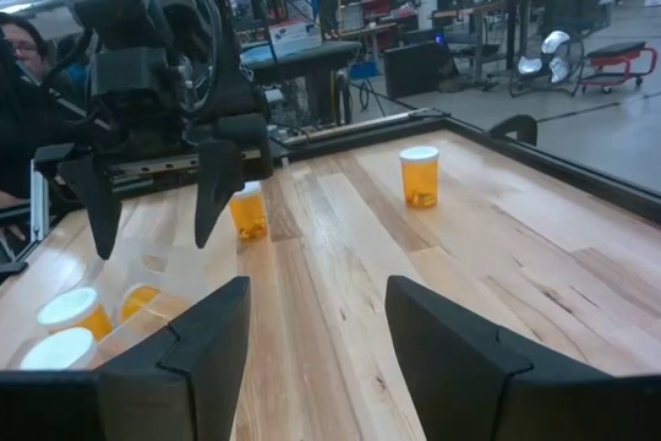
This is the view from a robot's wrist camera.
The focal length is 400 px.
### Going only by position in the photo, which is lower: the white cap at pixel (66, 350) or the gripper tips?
the white cap at pixel (66, 350)

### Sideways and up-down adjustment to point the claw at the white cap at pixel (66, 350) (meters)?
0.149 to the left / 0.109 down

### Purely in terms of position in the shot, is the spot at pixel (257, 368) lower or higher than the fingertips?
lower

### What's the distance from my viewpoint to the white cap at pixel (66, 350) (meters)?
0.252

